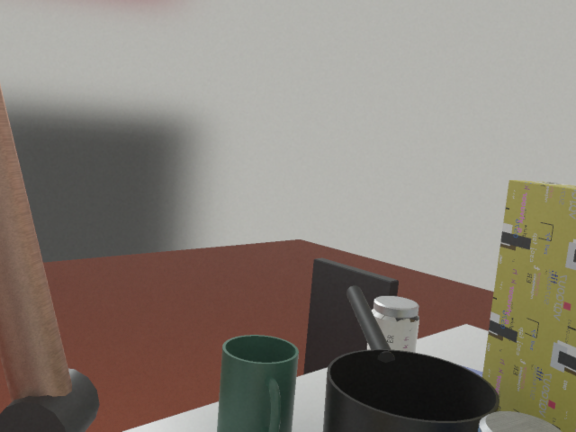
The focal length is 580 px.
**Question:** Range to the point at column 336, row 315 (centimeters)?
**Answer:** around 233.8 cm

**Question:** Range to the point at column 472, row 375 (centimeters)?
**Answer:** around 62.3 cm

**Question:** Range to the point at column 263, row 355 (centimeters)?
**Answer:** around 67.4 cm

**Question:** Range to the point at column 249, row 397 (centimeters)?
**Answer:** around 59.7 cm

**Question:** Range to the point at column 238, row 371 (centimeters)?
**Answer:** around 59.8 cm

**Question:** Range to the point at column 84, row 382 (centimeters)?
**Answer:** around 47.6 cm

